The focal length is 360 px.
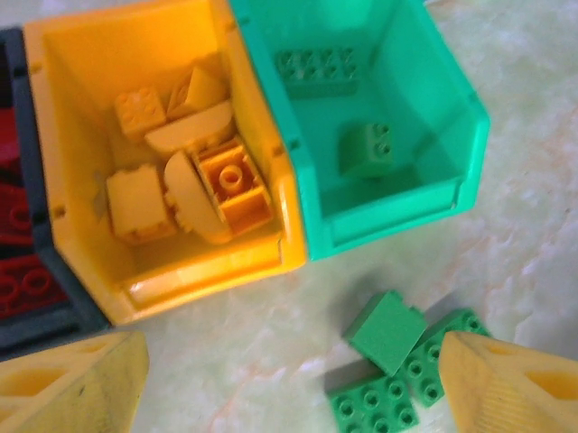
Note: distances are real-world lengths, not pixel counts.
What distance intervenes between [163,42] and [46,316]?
0.18 meters

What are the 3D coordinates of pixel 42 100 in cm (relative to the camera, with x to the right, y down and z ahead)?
(-13.5, -6.3, 19.2)

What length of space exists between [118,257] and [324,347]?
14.4cm

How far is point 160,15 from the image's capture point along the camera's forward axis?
21.8 centimetres

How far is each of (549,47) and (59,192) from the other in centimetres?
41.0

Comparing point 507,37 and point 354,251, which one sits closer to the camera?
point 354,251

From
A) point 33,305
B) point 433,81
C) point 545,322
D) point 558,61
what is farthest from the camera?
point 558,61

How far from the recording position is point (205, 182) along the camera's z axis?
8.83 inches

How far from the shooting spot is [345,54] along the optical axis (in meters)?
0.28

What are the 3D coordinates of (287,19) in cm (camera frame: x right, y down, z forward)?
(-0.1, -14.0, 25.1)

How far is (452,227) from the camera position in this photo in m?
0.27

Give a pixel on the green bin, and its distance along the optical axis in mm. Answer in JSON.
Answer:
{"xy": [397, 212], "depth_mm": 225}

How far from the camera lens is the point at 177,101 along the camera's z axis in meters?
0.26

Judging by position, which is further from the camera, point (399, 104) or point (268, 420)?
point (399, 104)

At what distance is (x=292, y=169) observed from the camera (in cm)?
18.9

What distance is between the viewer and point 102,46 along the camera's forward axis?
223 mm

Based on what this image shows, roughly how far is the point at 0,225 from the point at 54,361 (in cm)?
19.0

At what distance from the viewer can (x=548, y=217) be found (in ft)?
0.90
